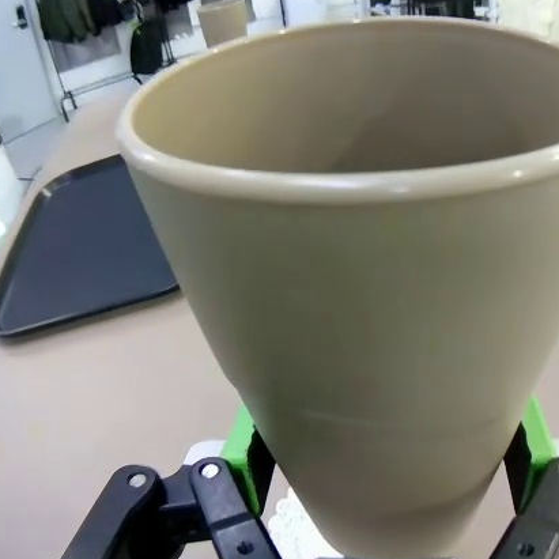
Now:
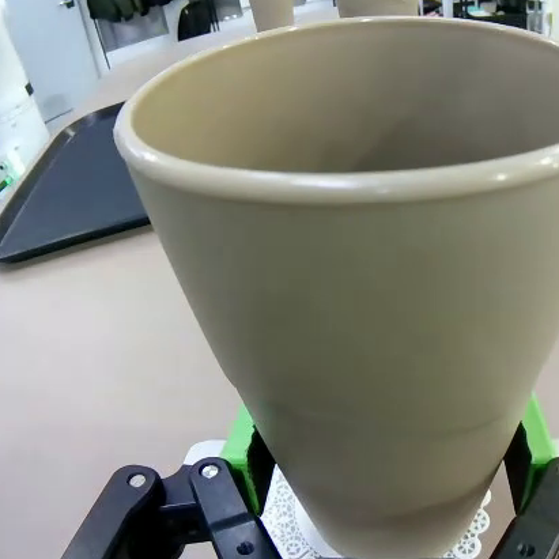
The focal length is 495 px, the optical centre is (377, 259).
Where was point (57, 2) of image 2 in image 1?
[11, 23]
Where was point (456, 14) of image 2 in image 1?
hidden
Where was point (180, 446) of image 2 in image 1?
hidden
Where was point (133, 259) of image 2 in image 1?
[134, 338]
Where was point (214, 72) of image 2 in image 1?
on the gripper
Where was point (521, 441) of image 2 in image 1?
on the gripper
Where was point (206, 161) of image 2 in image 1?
on the gripper
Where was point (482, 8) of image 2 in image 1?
hidden
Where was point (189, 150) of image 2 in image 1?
on the gripper
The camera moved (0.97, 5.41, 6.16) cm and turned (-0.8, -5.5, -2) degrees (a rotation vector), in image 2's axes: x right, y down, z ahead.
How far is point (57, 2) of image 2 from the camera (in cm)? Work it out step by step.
In image 1: (11, 23)
Lens distortion: too large to triangulate
Estimated depth: about 299.5 cm
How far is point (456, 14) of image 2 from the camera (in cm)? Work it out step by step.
In image 1: hidden, so can't triangulate
Estimated depth: about 280.1 cm
